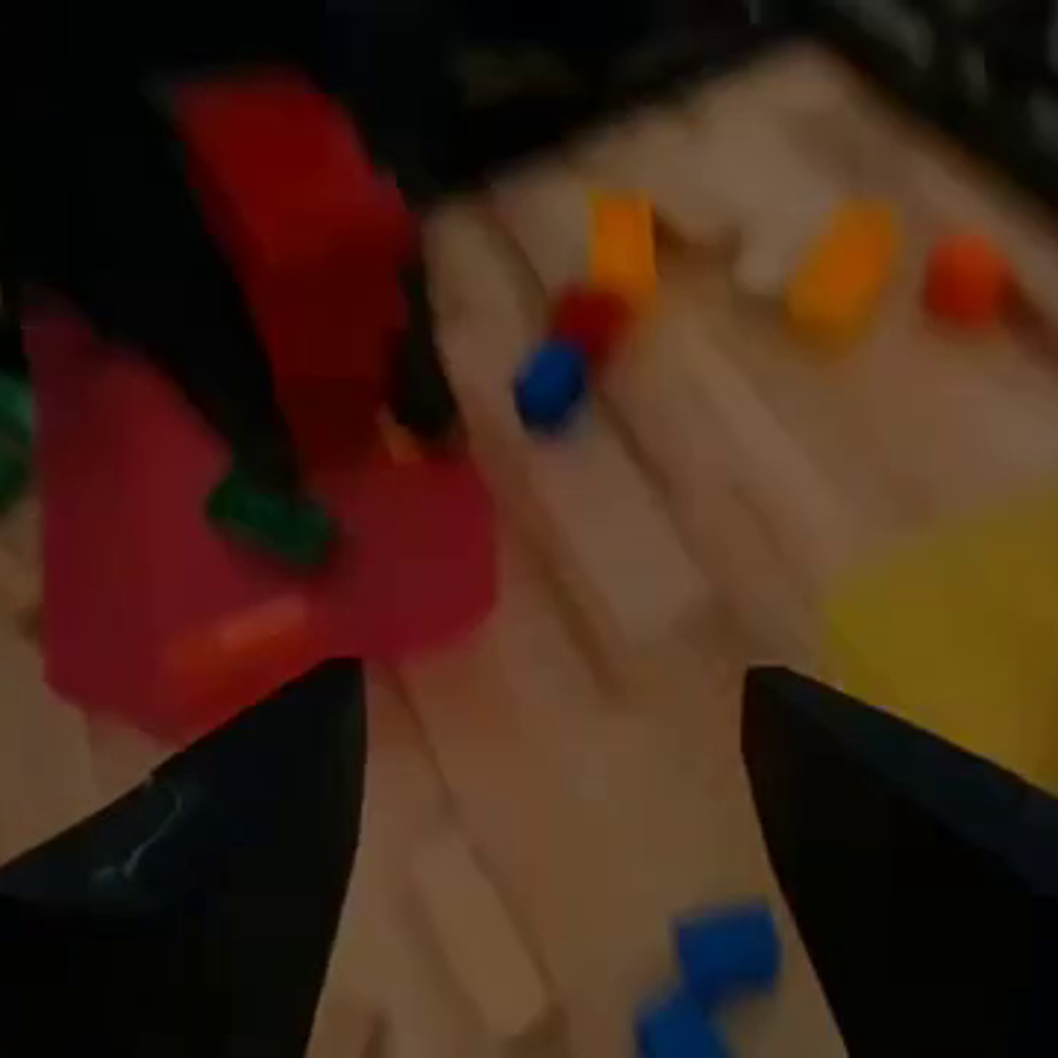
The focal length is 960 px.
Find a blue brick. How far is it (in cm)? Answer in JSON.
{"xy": [733, 936], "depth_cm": 30.0}
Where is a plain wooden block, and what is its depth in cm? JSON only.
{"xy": [477, 936], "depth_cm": 33.3}
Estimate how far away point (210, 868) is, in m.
0.061
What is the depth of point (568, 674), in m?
0.394
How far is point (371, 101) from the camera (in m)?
0.169
